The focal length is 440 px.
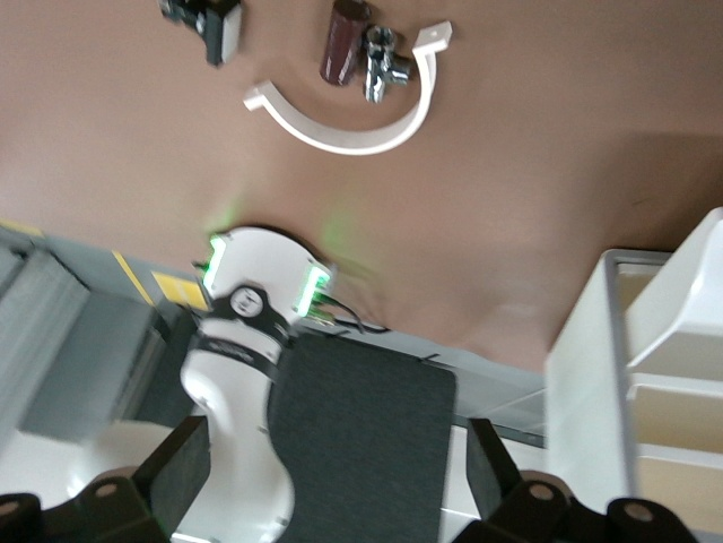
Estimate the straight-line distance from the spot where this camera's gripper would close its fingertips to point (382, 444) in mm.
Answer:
2863

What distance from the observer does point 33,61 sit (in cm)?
44.8

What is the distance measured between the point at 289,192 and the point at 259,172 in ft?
0.148

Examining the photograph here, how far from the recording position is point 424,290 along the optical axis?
0.694m

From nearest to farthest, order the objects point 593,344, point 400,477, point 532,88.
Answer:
point 532,88, point 593,344, point 400,477

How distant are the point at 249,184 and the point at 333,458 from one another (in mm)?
2502

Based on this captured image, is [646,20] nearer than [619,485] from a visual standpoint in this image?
Yes

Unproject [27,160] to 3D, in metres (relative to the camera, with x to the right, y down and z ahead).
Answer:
(-0.473, -0.163, 0.609)

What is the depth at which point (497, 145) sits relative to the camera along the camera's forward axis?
0.417 m

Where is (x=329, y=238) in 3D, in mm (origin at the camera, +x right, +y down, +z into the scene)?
(-51, -54, 622)

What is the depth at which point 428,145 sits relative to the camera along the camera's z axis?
1.427 feet

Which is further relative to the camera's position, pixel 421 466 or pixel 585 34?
pixel 421 466

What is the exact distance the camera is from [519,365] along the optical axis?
887 mm

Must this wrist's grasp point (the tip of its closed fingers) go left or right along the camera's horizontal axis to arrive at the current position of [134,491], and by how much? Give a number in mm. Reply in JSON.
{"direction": "left", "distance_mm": 45}

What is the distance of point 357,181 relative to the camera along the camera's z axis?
0.505 meters

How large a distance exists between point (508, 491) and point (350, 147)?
14.73 inches

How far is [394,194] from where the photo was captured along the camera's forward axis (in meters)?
0.509

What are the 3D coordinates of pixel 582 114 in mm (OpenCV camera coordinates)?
(185, -137, 370)

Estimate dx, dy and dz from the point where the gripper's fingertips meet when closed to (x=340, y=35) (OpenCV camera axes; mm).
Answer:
(-8, -242, 162)

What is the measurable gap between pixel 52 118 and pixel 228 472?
0.467 metres

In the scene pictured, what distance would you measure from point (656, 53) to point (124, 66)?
0.465 metres

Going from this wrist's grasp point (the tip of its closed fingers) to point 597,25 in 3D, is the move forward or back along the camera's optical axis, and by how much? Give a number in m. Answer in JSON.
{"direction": "forward", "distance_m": 0.143}

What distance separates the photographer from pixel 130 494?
10.3cm

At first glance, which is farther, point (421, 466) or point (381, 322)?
point (421, 466)

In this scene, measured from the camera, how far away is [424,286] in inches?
26.89

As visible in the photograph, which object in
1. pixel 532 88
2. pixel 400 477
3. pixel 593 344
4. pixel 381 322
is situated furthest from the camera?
pixel 400 477

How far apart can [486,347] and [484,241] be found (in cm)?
35.0
